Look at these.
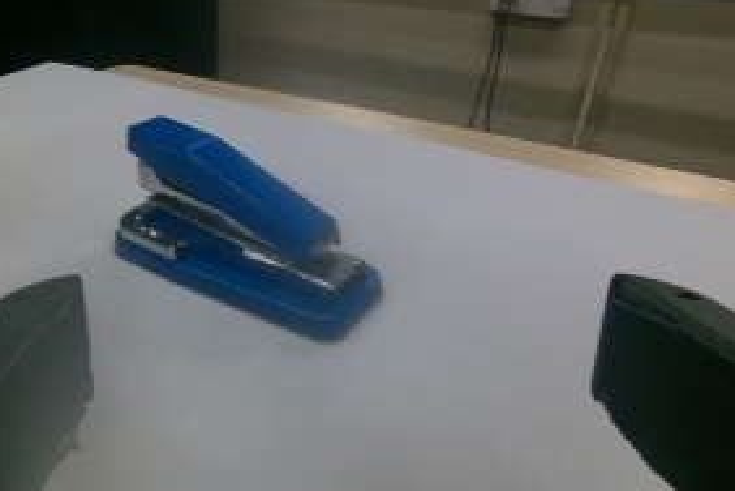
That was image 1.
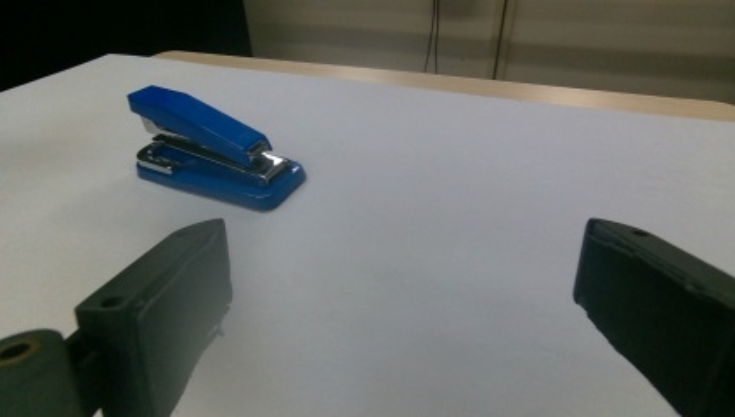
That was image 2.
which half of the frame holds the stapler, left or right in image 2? left
